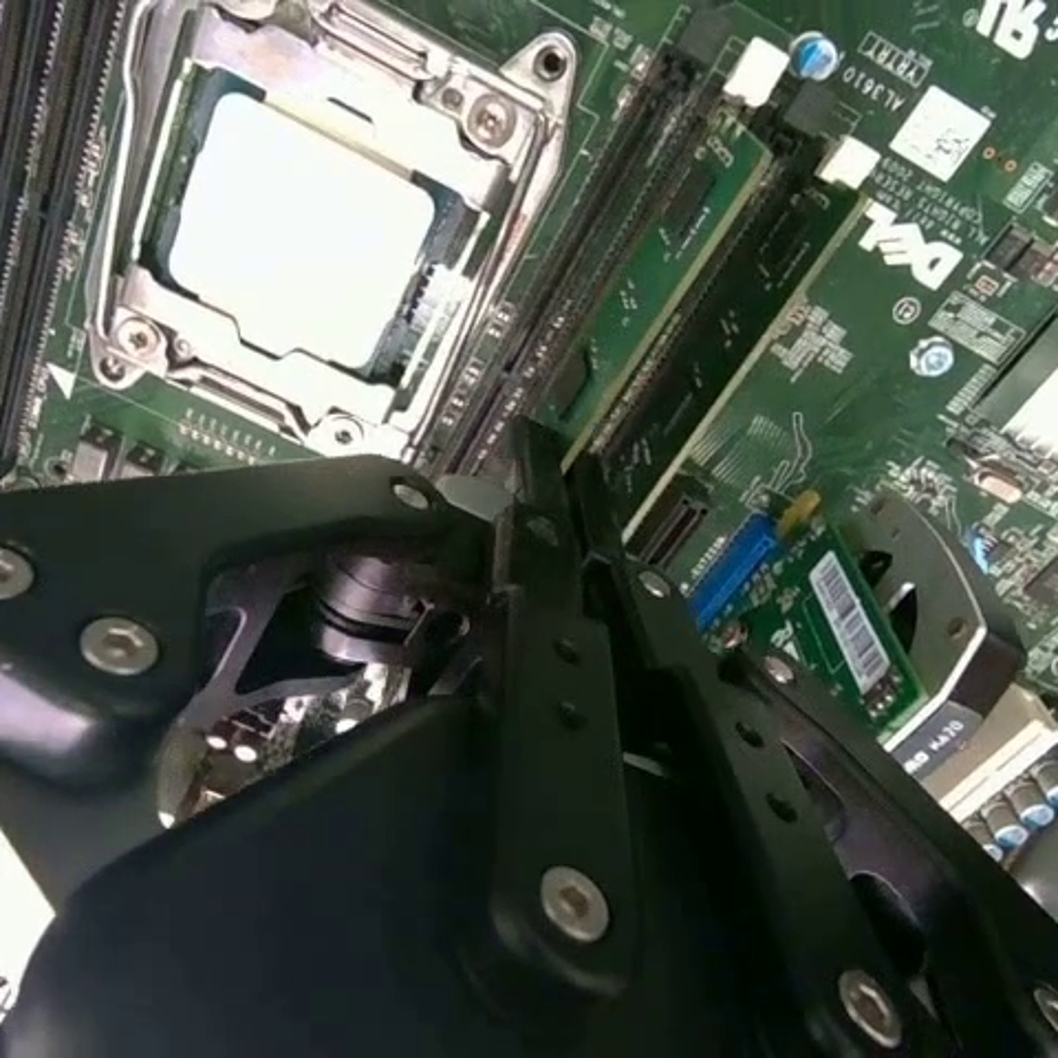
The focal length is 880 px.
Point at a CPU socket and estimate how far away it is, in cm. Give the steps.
Pixel: (327, 208)
Opposite edges: (114, 193), (517, 255)
Apparent size = √((517 − 114)² + (255 − 193)²) = 408 px
Physical size ≈ 7.8 cm
Depth = focal length × physical size ÷ apparent size = 880 × 7.8 ÷ 408 = 16.8 cm
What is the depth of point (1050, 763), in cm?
22.1
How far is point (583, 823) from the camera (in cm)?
7.2
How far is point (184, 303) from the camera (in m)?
0.17
